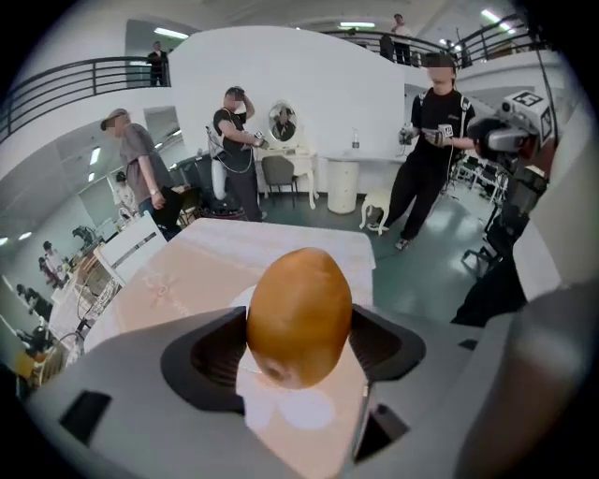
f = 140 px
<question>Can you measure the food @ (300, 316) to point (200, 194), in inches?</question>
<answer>99.3</answer>
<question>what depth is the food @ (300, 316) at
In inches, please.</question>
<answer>2.3</answer>
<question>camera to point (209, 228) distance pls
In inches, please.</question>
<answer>19.0</answer>
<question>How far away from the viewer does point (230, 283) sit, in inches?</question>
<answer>11.1</answer>
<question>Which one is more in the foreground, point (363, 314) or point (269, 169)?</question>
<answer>point (363, 314)</answer>
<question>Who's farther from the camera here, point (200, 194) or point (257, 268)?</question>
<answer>point (200, 194)</answer>
